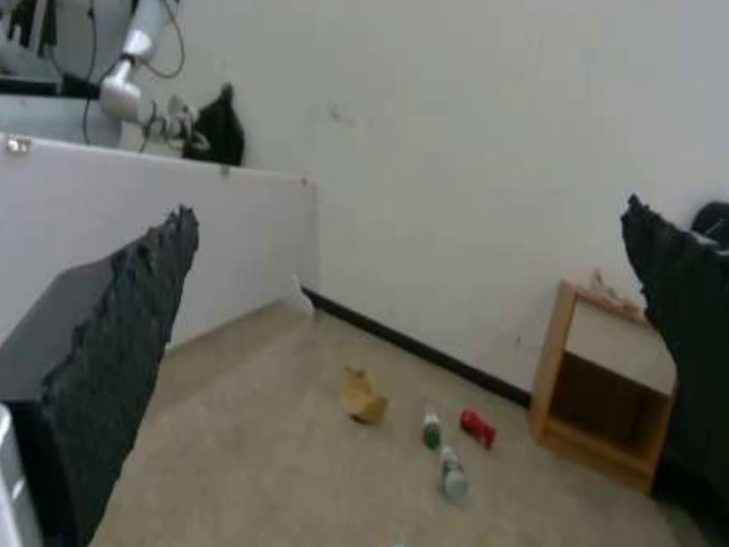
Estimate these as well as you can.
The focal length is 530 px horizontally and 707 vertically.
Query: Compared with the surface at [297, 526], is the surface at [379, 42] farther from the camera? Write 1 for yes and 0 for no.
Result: 1
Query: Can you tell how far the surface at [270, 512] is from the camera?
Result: approximately 1.06 m
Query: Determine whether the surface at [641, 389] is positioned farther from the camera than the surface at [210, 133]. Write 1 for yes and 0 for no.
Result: 0
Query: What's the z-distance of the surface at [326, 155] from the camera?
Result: approximately 2.31 m
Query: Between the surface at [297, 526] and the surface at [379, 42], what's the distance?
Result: approximately 1.62 m
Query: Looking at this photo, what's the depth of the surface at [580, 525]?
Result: approximately 1.47 m
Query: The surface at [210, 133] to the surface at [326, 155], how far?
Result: approximately 0.54 m
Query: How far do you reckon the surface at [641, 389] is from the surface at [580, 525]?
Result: approximately 0.61 m
